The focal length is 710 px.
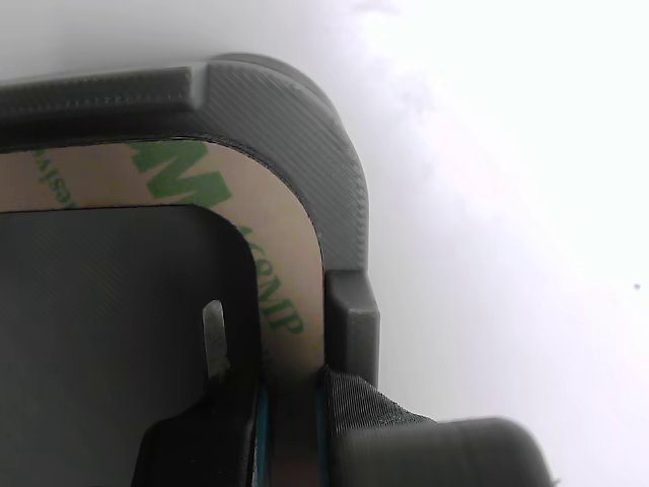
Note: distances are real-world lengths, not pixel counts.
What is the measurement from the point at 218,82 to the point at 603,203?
0.416 ft

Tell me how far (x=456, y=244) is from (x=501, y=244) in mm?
14

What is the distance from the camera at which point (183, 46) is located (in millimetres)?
179

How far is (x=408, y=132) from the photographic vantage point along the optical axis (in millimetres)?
191

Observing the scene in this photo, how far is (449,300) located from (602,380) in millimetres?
67

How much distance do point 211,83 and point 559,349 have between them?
14.3 cm

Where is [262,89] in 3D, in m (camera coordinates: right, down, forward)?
(-0.015, -0.034, 0.135)

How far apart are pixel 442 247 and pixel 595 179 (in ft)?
0.173

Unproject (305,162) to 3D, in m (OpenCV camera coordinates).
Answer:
(-0.006, -0.019, 0.140)

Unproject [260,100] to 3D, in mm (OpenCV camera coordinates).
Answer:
(-15, -31, 135)

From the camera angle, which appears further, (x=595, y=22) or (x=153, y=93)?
(x=595, y=22)

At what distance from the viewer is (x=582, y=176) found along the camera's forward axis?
0.649ft

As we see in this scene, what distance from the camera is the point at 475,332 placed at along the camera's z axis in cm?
21.2

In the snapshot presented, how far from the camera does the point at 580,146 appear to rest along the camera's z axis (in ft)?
0.640

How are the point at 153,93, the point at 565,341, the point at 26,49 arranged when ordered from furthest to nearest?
1. the point at 565,341
2. the point at 26,49
3. the point at 153,93

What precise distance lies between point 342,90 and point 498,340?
9.1cm

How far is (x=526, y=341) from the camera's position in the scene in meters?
0.214

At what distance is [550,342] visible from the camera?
0.706 feet

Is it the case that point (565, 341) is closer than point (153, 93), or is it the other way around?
point (153, 93)

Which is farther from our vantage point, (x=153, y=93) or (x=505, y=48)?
(x=505, y=48)

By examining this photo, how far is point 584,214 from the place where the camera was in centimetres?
20.2

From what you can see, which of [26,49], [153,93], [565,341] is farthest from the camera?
[565,341]

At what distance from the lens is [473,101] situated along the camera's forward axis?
18.9 centimetres
